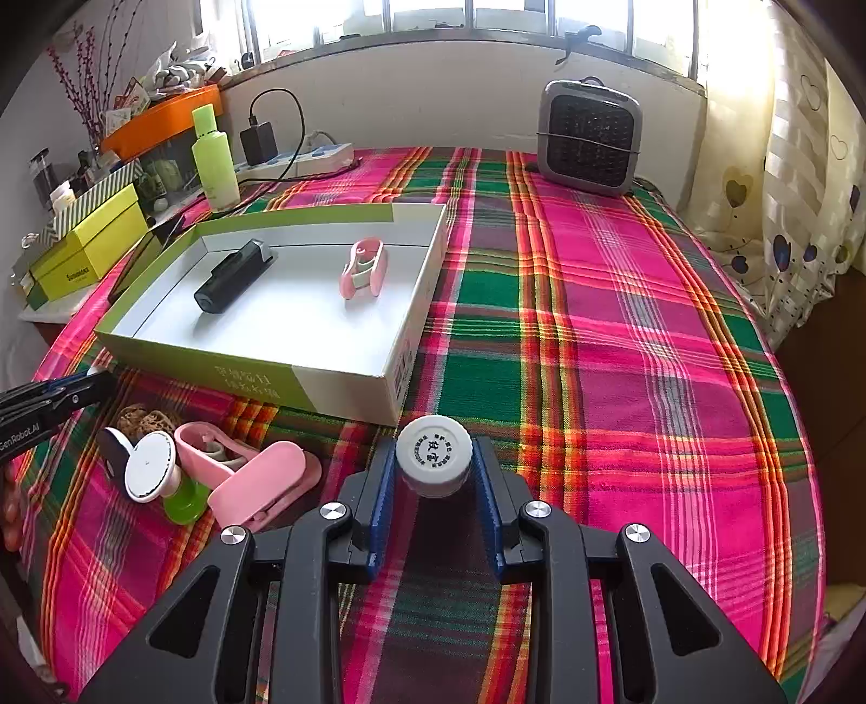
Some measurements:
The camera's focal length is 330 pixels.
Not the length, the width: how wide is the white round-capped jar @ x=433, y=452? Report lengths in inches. It measures about 1.0 inches.
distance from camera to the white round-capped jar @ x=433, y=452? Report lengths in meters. About 0.113 meters from the camera.
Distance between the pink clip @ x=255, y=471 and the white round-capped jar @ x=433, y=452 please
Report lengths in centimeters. About 6.7 centimeters, straight-line.
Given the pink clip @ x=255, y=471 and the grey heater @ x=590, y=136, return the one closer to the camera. It looks like the pink clip is nearer.
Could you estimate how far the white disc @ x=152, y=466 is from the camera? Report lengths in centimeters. Its depth is about 9.6 centimeters.
